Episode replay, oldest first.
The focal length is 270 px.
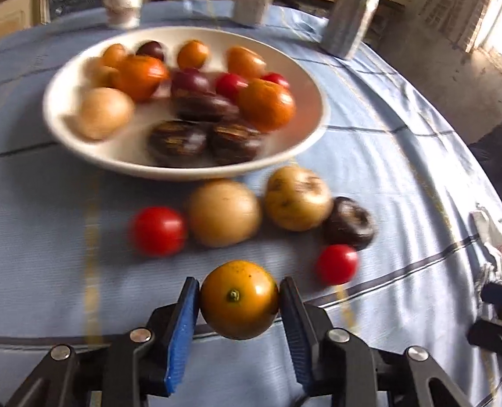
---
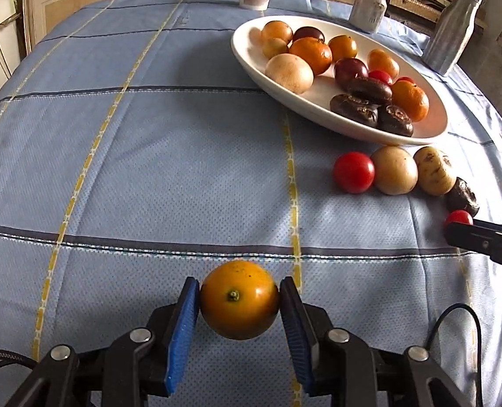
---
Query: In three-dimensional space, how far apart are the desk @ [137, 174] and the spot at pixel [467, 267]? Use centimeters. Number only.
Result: 28
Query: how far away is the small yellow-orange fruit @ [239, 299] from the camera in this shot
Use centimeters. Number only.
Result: 10
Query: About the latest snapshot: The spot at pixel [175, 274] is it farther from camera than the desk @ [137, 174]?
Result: nope
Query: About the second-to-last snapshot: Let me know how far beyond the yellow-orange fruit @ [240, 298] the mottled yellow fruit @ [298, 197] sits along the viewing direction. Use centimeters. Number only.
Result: 6
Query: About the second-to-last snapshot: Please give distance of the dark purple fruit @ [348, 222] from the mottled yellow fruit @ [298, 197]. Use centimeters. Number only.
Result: 4
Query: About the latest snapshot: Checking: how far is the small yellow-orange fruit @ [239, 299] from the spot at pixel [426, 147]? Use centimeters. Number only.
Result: 20
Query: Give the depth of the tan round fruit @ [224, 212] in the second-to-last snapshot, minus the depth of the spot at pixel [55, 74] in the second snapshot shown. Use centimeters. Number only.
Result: -9
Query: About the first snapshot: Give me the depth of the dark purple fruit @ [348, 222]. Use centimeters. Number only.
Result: 18
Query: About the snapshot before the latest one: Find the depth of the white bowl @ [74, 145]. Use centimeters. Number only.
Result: 14
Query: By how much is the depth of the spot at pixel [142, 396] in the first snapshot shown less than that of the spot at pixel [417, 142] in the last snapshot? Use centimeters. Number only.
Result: 14
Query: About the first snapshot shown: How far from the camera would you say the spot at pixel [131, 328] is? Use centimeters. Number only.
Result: 13
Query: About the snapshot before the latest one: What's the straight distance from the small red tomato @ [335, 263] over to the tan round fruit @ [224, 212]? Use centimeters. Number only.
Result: 7
